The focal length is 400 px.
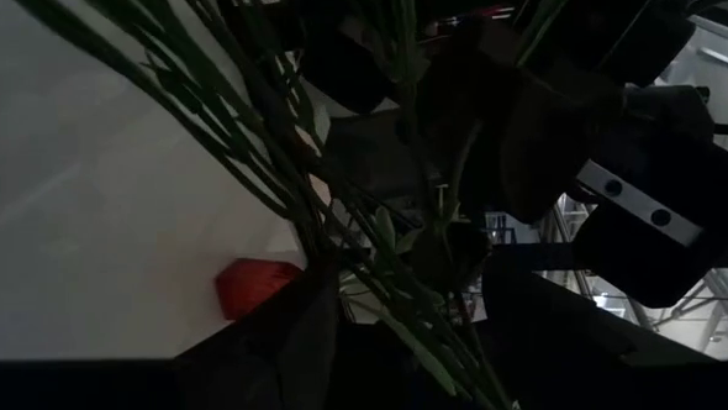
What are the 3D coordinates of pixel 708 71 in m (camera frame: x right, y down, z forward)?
(3.050, -1.184, 3.392)

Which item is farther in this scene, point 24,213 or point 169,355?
point 169,355

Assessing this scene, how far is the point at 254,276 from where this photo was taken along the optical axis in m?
0.431

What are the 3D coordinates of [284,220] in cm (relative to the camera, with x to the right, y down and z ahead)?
(-11.5, 2.2, 58.6)

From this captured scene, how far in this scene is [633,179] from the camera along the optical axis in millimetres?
154

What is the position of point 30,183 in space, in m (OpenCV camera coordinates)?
(-0.206, -0.013, 0.251)

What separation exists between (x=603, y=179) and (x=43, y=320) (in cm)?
32.4

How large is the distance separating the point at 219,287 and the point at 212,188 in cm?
10.4

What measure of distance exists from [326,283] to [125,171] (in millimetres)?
300

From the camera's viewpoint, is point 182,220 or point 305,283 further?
point 182,220

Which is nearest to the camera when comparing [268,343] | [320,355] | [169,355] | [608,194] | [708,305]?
[268,343]

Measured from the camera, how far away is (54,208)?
0.870 feet

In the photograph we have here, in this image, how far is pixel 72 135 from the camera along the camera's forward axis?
27.8cm

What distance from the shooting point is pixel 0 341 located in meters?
0.233

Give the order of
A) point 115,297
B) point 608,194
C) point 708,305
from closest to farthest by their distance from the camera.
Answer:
point 608,194, point 115,297, point 708,305

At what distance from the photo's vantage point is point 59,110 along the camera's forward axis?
0.270 metres

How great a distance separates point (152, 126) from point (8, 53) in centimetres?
11.3

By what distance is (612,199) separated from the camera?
15.6 centimetres

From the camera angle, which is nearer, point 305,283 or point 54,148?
point 305,283

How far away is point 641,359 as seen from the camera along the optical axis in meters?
0.052

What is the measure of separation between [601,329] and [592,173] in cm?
11.3

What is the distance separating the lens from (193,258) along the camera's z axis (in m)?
0.392

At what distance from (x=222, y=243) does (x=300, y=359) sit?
39.9 centimetres
